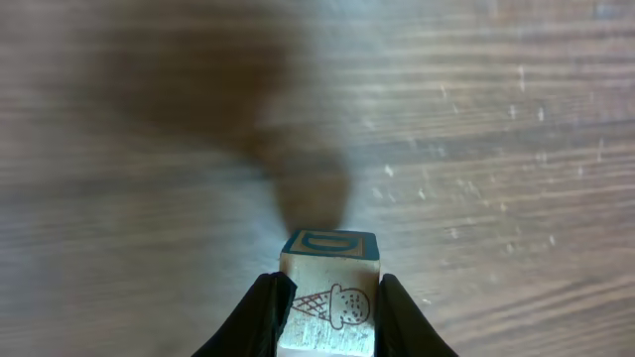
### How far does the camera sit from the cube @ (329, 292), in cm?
9.2 centimetres

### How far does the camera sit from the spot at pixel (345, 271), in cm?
9.1 centimetres

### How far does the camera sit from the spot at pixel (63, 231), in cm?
12.3 centimetres

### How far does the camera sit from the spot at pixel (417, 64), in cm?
11.5 centimetres

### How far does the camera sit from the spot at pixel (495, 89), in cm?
12.2 centimetres

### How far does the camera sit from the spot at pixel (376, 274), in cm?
9.0 centimetres

